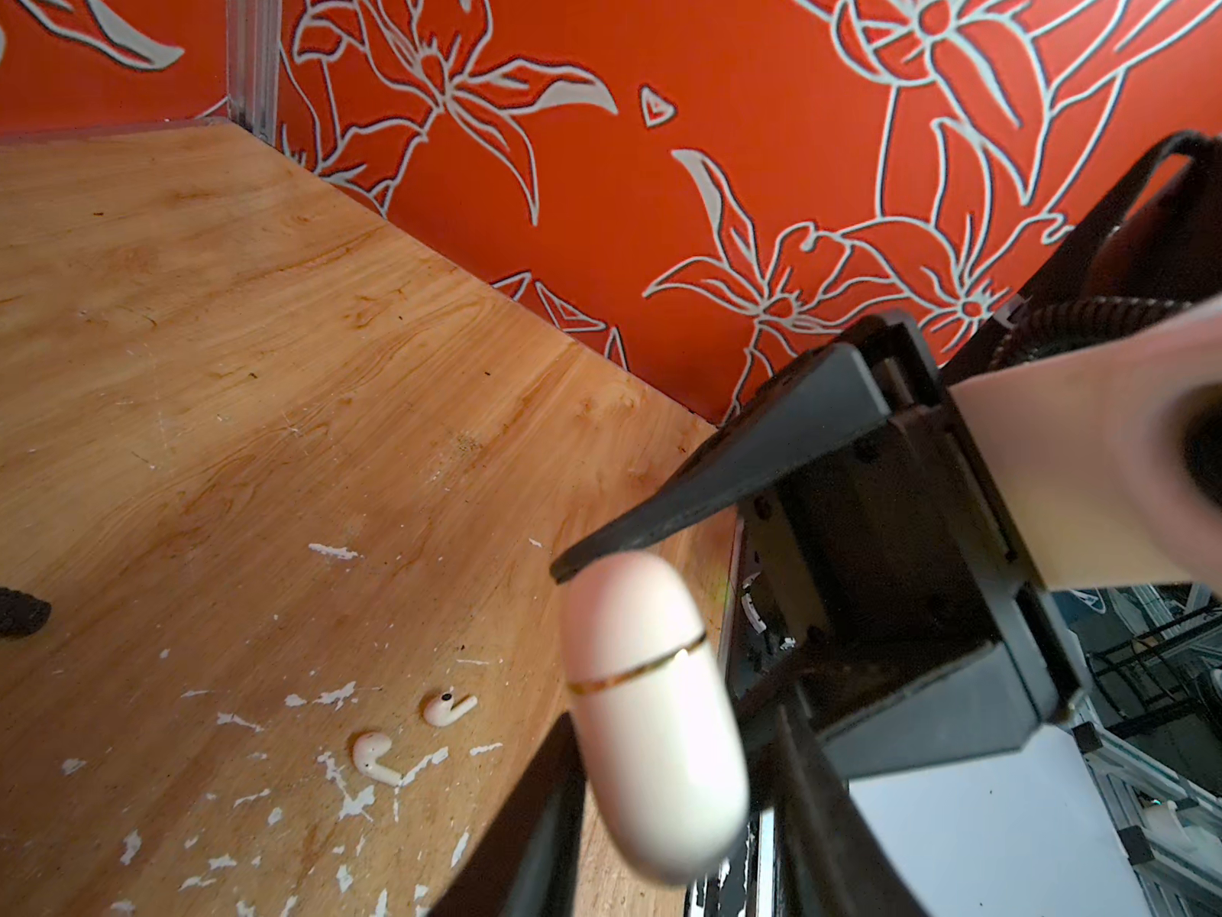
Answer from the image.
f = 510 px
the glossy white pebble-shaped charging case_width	2.1cm.
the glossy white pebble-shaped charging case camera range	6.6cm.
